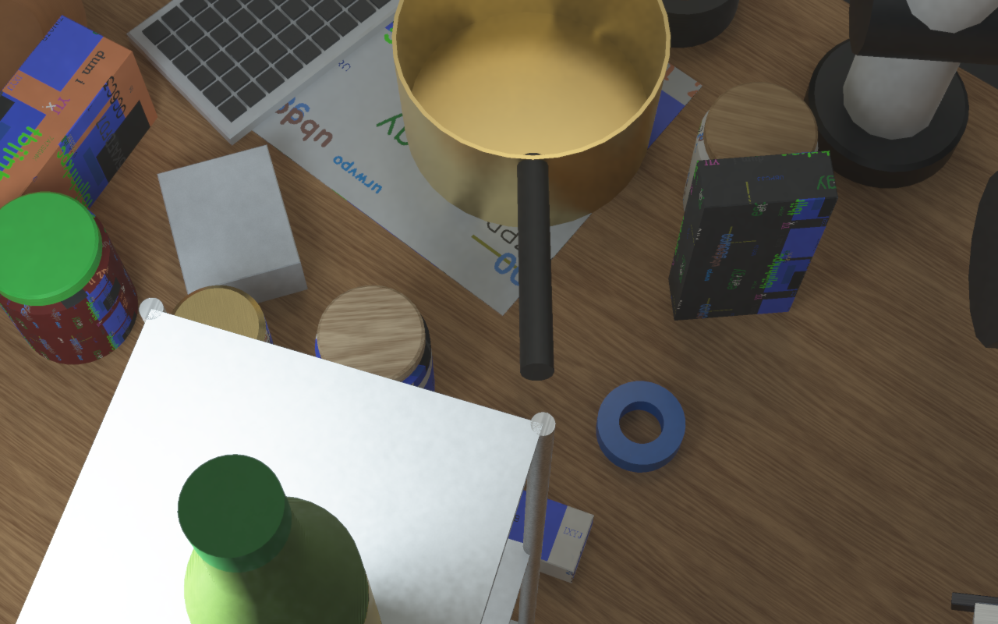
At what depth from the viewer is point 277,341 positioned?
117.5cm

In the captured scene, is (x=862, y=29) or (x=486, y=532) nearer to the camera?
(x=486, y=532)

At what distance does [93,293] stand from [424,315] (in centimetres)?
24.3

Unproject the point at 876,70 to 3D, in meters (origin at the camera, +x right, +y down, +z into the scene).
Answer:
(0.270, -0.173, 1.138)

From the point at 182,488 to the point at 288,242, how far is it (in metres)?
0.715

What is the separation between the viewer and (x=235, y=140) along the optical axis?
1.235 m

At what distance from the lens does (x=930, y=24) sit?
1.044 meters

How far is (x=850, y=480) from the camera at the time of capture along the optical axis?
1.134 metres

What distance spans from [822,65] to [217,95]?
0.469 metres

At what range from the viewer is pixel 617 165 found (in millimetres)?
1163

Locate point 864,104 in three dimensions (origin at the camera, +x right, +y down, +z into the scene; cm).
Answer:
(27.1, -15.4, 118.1)

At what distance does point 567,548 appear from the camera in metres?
1.081

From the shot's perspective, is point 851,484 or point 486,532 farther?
point 851,484

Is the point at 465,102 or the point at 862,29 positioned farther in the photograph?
the point at 465,102

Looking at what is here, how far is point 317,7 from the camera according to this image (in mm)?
1268

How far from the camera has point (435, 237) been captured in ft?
3.959

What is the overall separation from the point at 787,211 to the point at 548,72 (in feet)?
0.993
